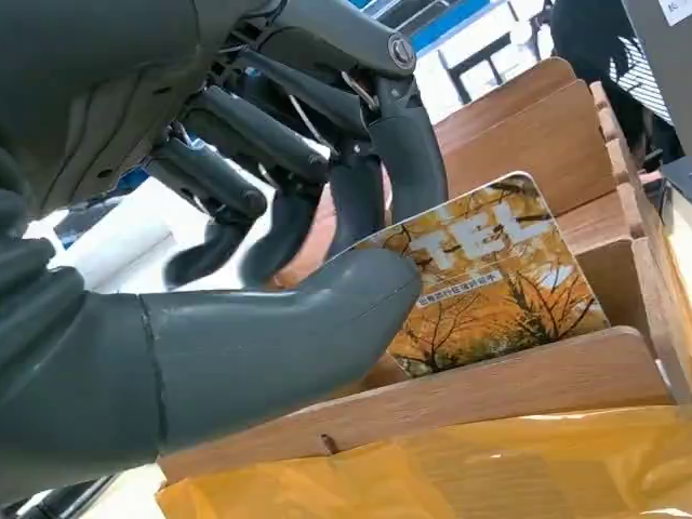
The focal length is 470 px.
Q: how far the spot at 562,200 from the spot at 494,317
Answer in meters. A rough figure will do.
A: 0.12 m
Q: Could you work out the distance between the spot at 572,317 and the spot at 425,343 (meters)? A rough figure will do.
A: 0.04 m
Q: How much distance separates the camera from the spot at 494,317 (meters)? A rough figure will do.
A: 0.13 m
